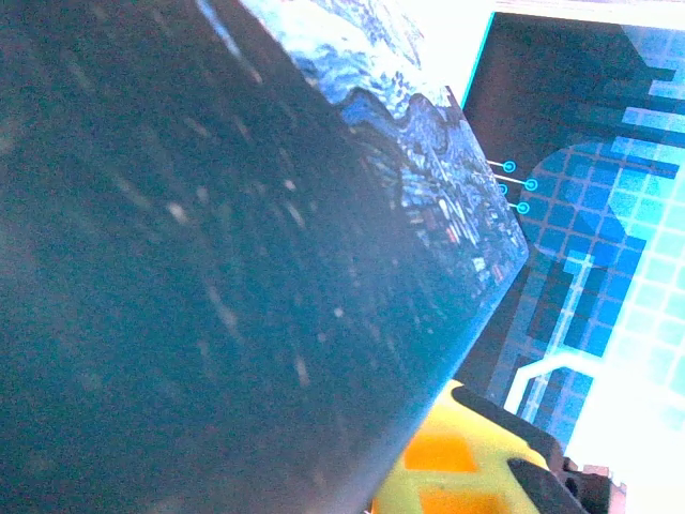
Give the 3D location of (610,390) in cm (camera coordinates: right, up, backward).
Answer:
(37.6, -18.8, -57.8)

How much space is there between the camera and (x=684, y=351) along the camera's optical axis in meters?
0.549

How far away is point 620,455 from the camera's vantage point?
0.571 meters

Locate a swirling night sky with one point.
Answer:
(213, 268)

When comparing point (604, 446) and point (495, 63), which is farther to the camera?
point (495, 63)

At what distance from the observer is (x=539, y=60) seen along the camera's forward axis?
63.2 cm

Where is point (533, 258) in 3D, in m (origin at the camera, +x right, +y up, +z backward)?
(0.287, -0.003, -0.623)

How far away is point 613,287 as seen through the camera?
0.583m

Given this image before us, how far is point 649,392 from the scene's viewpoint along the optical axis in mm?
561

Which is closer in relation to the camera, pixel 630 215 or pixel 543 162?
pixel 630 215

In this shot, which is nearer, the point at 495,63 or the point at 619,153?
the point at 619,153

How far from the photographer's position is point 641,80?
0.580 meters

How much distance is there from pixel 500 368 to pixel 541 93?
0.424 meters

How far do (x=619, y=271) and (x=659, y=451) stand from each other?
24.5 centimetres

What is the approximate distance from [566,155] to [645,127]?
0.104 metres

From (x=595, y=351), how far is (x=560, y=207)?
0.700 feet

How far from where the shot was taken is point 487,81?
66.0 centimetres

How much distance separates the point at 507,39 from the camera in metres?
0.650
